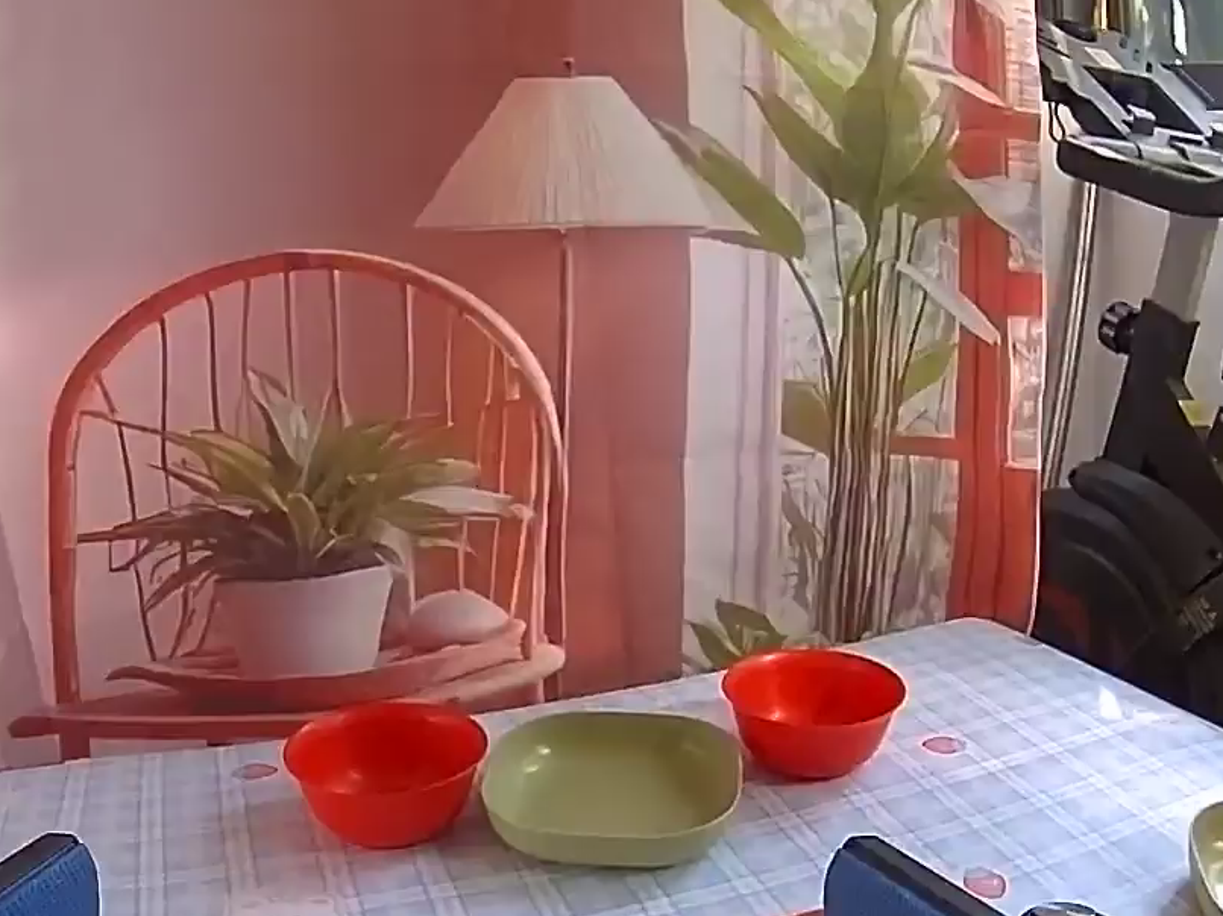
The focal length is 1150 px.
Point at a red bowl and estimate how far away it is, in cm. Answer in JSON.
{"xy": [364, 759], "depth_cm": 64.7}
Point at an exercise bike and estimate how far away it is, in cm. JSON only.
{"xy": [1164, 581], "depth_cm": 92.3}
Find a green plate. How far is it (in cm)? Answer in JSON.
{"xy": [592, 786], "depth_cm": 63.6}
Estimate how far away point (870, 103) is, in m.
0.824
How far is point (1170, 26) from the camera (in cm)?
115.5
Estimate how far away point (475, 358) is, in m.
0.820
